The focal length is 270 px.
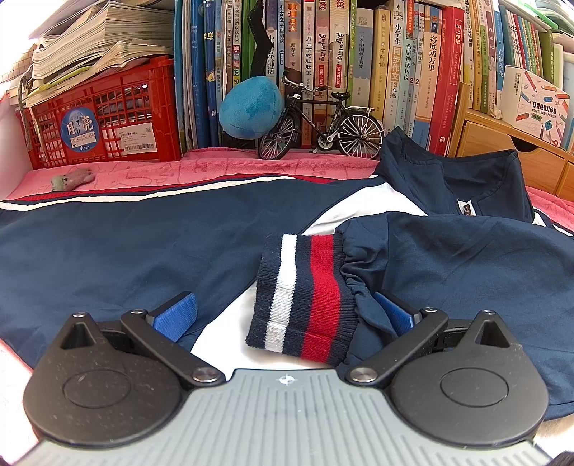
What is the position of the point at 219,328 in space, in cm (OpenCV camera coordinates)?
(-3.1, 4.6, 11.9)

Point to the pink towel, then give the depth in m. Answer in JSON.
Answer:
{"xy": [179, 169], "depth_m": 0.282}

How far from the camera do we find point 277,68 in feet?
0.918

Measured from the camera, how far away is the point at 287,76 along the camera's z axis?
28.9 cm

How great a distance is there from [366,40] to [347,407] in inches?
14.51

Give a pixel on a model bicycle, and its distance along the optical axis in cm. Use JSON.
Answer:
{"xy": [319, 125], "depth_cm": 31.8}

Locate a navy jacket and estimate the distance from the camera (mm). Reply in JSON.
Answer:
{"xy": [108, 251], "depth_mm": 164}

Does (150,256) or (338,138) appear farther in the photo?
(338,138)

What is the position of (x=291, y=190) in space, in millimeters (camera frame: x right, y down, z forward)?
(4, -31, 201)

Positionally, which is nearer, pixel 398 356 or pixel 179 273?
pixel 398 356

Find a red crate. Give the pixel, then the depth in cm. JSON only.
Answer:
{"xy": [108, 118], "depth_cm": 29.1}

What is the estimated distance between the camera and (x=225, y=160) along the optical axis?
0.290 m

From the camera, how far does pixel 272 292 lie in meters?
0.119

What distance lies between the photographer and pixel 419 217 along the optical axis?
0.156 metres

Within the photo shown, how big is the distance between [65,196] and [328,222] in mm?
295

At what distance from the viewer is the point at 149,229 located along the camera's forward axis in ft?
0.598

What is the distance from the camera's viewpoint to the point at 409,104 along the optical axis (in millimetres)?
300

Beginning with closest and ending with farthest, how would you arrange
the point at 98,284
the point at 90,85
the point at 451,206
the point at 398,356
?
the point at 398,356, the point at 98,284, the point at 451,206, the point at 90,85

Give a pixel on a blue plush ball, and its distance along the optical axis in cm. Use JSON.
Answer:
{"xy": [251, 108], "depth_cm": 25.7}

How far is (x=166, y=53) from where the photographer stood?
245 millimetres

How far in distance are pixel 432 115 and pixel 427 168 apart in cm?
12.8

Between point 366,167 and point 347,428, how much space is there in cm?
28.0

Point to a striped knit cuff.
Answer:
[305, 298]
